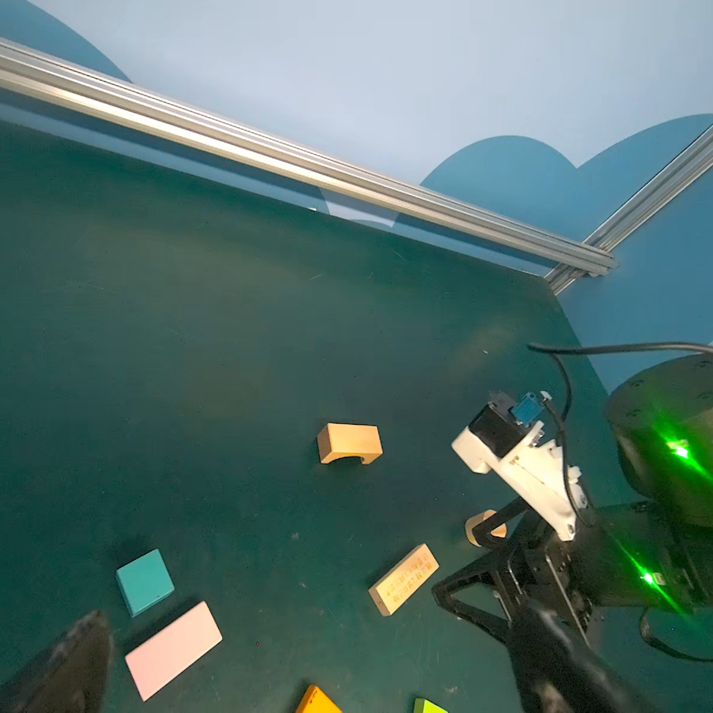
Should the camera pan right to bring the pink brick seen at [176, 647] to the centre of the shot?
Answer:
no
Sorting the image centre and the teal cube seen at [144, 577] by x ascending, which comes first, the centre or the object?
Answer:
the object
